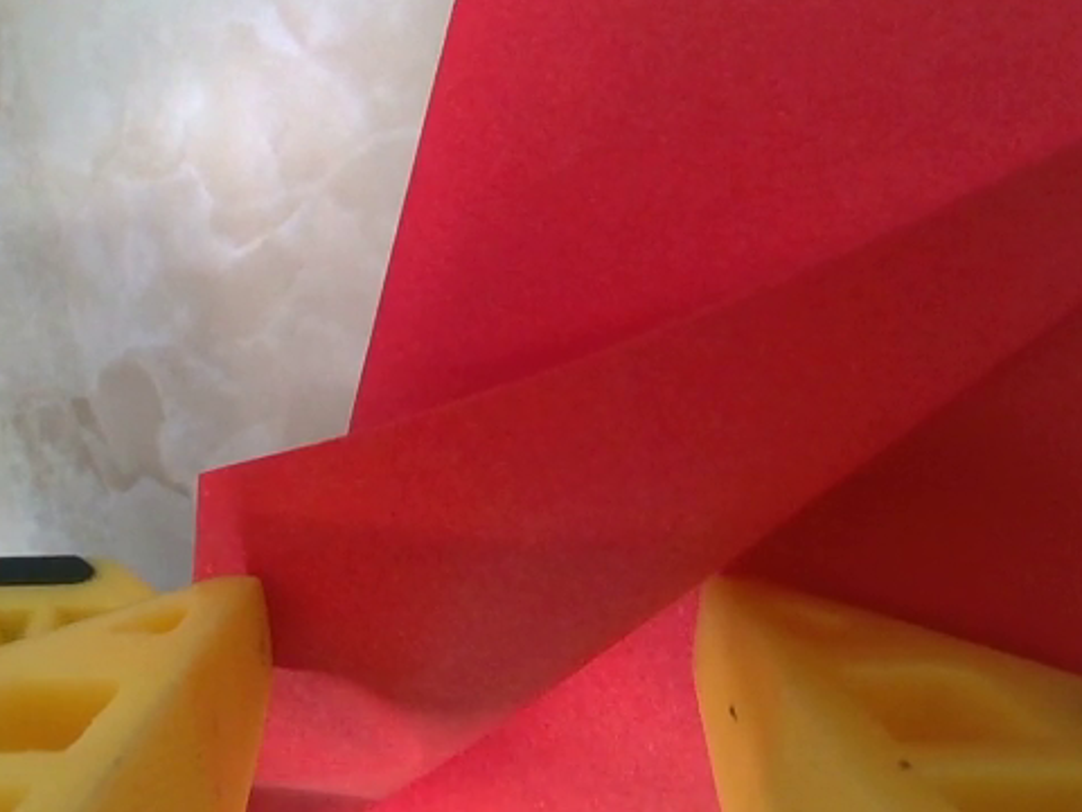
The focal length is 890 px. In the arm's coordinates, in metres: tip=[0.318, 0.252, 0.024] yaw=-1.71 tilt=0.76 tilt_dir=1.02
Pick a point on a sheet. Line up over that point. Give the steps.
Sheet: at (481, 693)
Spot straight below the gripper: (487, 620)
Gap right in the image ≈ -0.002 m
Gap up in the image ≈ -0.010 m
Image right, in the arm's axes = (cos(yaw), sin(yaw)) = (cos(-1.71), sin(-1.71)) = (-0.139, -0.990)
Image up, in the arm's axes = (-sin(yaw), cos(yaw)) = (0.990, -0.139)
Move = gap right · image right + gap up · image up = -0.002 · (-0.139, -0.990) + (-0.010) · (0.990, -0.139) = (-0.010, 0.003) m
Goal = tip + move = (0.318, 0.252) + (-0.010, 0.003) = (0.308, 0.255) m
Length of the move = √((-0.010)² + 0.003²) = 0.010 m
Already lined up (within 0.02 m)? 0.010 < 0.02, so yes
